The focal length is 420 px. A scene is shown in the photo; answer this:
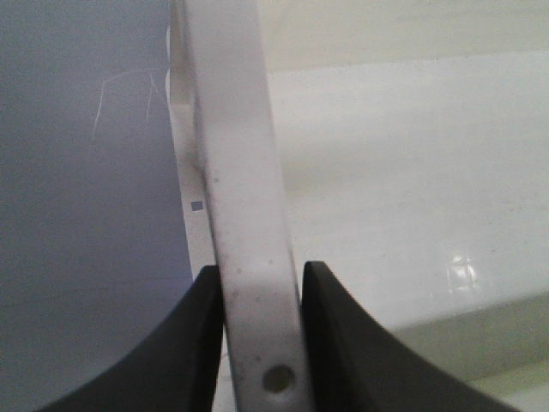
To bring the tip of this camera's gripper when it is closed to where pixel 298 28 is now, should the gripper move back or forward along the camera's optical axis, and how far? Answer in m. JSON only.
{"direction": "forward", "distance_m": 0.127}

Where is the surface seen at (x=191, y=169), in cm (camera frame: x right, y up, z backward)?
(-5.4, 1.4, -31.5)

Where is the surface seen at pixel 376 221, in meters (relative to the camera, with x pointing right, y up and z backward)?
(0.087, -0.027, -0.330)

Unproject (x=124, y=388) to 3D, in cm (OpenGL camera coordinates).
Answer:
(-2.1, -3.0, -6.4)

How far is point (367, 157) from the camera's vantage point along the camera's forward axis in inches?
13.19

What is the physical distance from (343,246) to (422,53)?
0.17 m

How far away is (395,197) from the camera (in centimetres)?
33.7

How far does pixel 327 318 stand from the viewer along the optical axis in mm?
90

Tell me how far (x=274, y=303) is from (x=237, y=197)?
0.02m

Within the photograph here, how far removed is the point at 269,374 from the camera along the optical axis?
8.4 cm

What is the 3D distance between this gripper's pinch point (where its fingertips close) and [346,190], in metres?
0.22

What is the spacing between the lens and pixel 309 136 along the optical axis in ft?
1.06

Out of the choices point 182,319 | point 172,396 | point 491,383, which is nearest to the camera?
point 172,396

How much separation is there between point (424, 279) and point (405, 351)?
27.9cm

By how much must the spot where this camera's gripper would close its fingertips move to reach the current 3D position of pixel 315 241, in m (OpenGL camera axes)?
(0.038, -0.010, -0.192)

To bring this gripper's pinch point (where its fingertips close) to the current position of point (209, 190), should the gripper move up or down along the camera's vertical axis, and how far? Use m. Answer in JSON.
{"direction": "up", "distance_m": 0.030}

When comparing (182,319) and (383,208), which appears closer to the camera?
(182,319)

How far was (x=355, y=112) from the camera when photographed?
1.103ft

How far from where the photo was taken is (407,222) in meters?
0.34

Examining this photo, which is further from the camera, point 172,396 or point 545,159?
point 545,159

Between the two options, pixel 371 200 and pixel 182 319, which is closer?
pixel 182 319

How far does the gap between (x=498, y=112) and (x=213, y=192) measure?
348 mm

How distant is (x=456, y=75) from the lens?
1.171ft

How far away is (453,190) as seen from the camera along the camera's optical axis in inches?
13.65

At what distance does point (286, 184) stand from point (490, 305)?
7.49 inches

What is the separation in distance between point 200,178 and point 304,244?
9.0cm

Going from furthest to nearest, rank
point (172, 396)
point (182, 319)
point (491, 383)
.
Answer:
1. point (491, 383)
2. point (182, 319)
3. point (172, 396)
